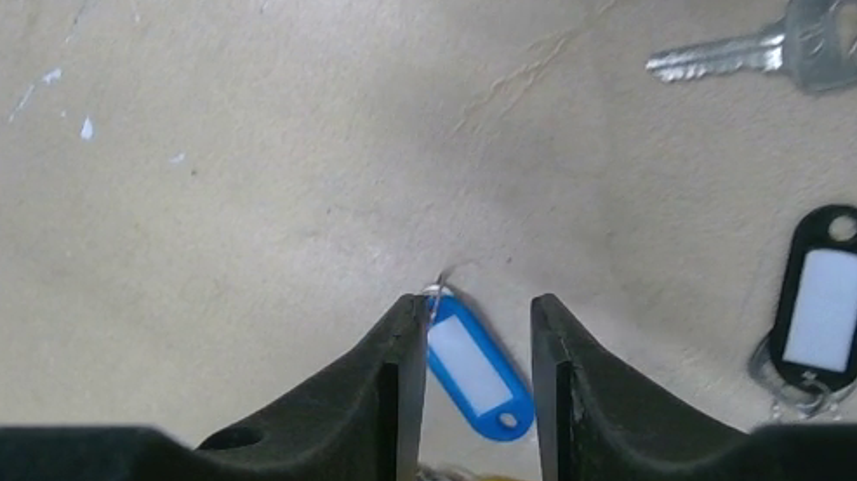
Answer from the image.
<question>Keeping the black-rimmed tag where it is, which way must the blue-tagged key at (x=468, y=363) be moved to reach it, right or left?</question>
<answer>right</answer>
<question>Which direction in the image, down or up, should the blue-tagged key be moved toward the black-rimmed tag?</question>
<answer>up</answer>
